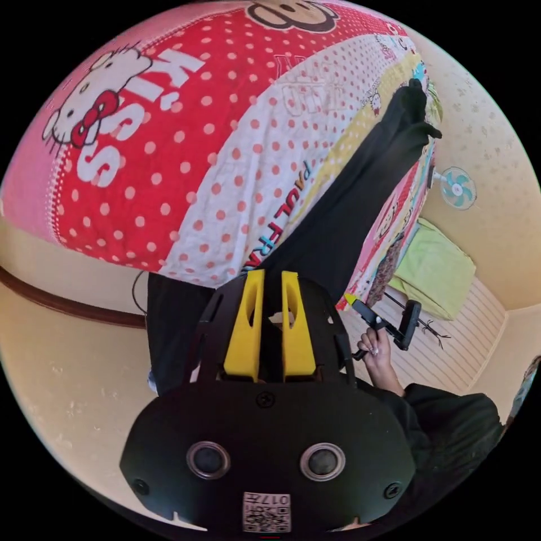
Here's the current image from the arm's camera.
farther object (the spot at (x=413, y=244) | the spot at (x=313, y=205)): spot at (x=413, y=244)
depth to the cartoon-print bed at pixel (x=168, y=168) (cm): 8
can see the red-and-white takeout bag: No.
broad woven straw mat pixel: Not in this picture.
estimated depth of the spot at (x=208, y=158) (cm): 9
